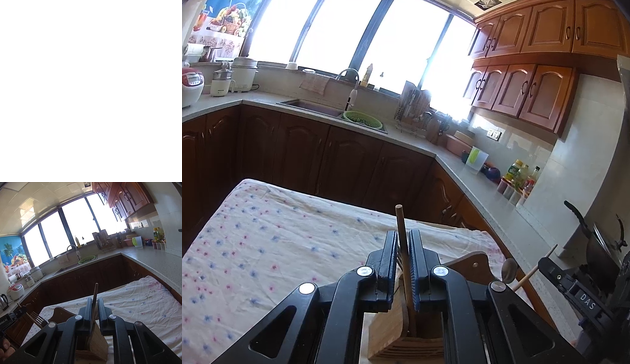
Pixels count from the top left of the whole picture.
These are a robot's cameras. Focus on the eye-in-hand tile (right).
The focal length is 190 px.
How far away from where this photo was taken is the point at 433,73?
1.686 meters

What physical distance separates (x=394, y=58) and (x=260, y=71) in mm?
1323

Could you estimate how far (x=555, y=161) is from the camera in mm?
712

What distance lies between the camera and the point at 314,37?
4.223ft

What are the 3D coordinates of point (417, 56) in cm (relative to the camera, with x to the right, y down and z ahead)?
(12.4, -125.7, 157.8)

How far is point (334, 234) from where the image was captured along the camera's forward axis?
35.9 centimetres

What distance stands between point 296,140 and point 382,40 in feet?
4.163

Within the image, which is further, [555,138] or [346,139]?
[346,139]

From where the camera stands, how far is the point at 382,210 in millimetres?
1393

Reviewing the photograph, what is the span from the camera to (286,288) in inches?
8.20

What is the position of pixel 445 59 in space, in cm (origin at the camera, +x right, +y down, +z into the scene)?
(42.0, -127.7, 163.5)

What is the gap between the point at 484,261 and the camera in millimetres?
179

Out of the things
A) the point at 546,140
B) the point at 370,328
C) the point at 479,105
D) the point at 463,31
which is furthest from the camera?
the point at 463,31

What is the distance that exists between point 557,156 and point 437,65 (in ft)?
4.881

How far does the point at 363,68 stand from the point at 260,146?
3.768 feet

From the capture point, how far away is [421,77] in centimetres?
167.3

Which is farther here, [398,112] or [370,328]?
[398,112]
